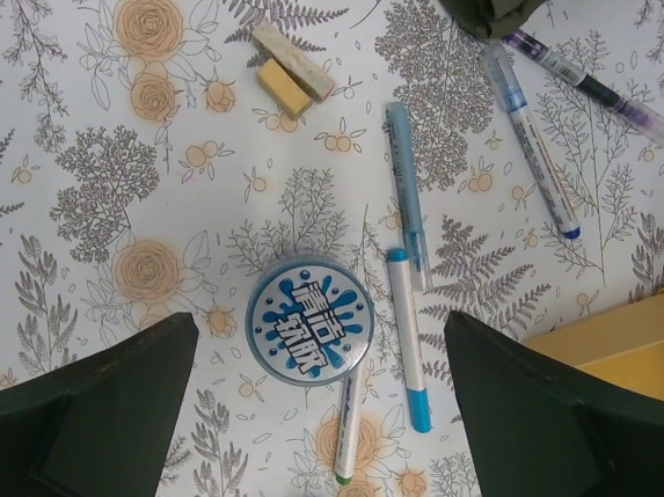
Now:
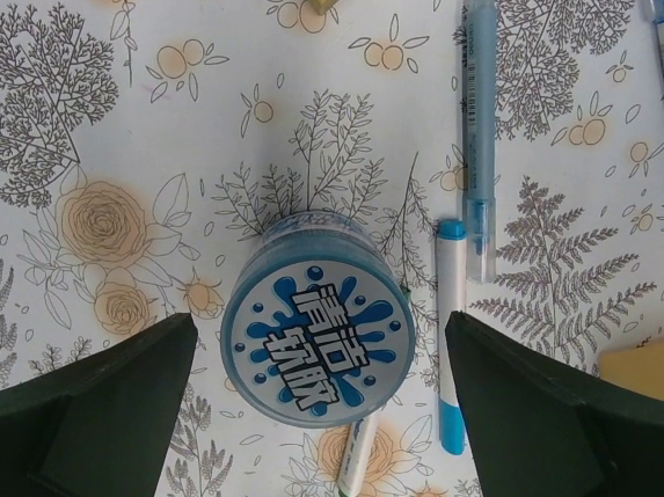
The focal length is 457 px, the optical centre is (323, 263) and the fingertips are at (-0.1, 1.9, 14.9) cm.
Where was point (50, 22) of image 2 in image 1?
[114, 136]
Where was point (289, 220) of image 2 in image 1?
[281, 257]
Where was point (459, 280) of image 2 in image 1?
[407, 292]
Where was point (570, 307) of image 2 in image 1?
[493, 307]
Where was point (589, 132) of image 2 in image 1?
[481, 182]
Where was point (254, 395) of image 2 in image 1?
[270, 365]
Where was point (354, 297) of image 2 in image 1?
[331, 289]
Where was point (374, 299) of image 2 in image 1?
[344, 289]
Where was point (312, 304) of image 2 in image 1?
[304, 296]
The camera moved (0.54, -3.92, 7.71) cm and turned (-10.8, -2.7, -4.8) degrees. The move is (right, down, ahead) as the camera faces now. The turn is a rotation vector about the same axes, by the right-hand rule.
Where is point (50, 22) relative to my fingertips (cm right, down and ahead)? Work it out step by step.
Same point in image 1: (114, 136)
Lens distortion: small
Without the rotation = (114, 136) rotated by (10.8, 2.7, 4.8) degrees = (140, 23)
Disparity in x = 140 − 50 = 90 px
Pixels from centre = 140 − 323 = -183 px
Depth = (focal length × move right − pixels from centre × move ahead) ÷ disparity = (457 × 0.54 − (-183) × 7.71) ÷ 90 = (246.78 − (-1410.93)) ÷ 90 = 1657.71 ÷ 90 = 18.4 cm
Right of the camera ≈ -11.2 cm
Down from the camera ≈ -9.9 cm
From the fingertips = (right, down, depth) − fingertips = (-11.2, -9.9, 18.4) − (-0.1, 1.9, 14.9) = (-11.1, -11.8, 3.5) cm
Between the fingers? no
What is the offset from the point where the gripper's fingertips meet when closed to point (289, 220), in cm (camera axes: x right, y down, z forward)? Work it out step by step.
Same point in image 1: (281, 257)
Lens distortion: small
Without the rotation = (281, 257) rotated by (10.8, 2.7, 4.8) degrees = (306, 167)
Disparity in y = 167 − 220 = -53 px
Pixels from centre = 167 − 263 = -96 px
Depth = (focal length × move down − pixels from centre × move ahead) ÷ disparity = (457 × (-3.92) − (-96) × 7.71) ÷ (-53) = (-1791.44 − (-740.16)) ÷ (-53) = -1051.28 ÷ (-53) = 19.8 cm
Right of the camera = (x − centre x) × depth ÷ focal length = (289 − 323) × 19.8 ÷ 457 = -1.5 cm
Down from the camera = (y − centre y) × depth ÷ focal length = (220 − 263) × 19.8 ÷ 457 = -1.9 cm
From the fingertips = (right, down, depth) − fingertips = (-1.5, -1.9, 19.8) − (-0.1, 1.9, 14.9) = (-1.4, -3.8, 4.9) cm
Between the fingers? no
